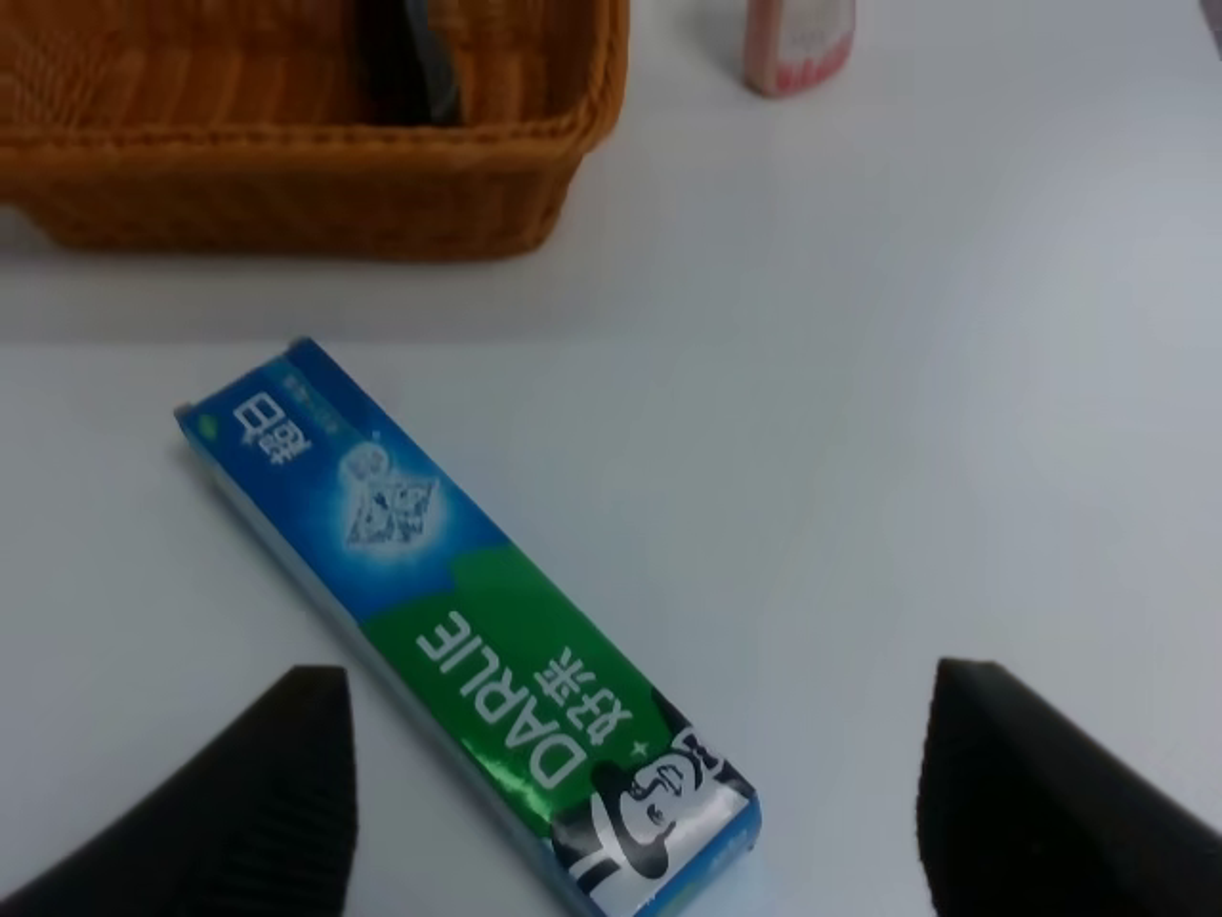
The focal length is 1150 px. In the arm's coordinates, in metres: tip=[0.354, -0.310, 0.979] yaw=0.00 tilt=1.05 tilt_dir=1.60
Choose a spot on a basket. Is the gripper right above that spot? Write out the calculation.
Basket: at (172, 163)
Where the gripper would land: below the image
Gap right in the image ~ -0.171 m
Gap up in the image ~ 0.298 m
Image right, in the arm's axes = (cos(yaw), sin(yaw)) = (cos(0.00), sin(0.00)) = (1.000, 0.000)
Image up, in the arm's axes = (-sin(yaw), cos(yaw)) = (0.000, 1.000)
Move = gap right * image right + gap up * image up = -0.171 * (1.000, 0.000) + 0.298 * (0.000, 1.000) = (-0.171, 0.298) m
Goal = tip + move = (0.354, -0.310) + (-0.171, 0.298) = (0.183, -0.012) m
Length of the move = sqrt((-0.171)**2 + 0.298**2) = 0.344 m
Lined up (within 0.02 m)? 0.344 >= 0.02, so no
